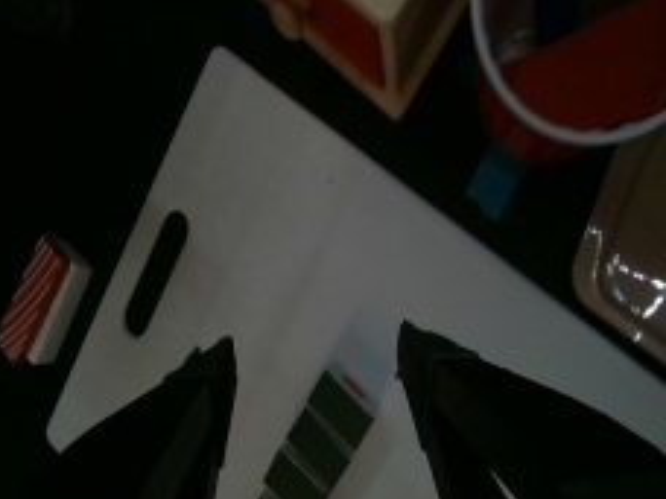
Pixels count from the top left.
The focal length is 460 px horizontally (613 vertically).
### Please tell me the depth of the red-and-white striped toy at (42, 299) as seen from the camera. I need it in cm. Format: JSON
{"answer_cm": 36.0}

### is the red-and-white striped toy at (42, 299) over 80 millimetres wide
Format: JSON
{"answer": false}

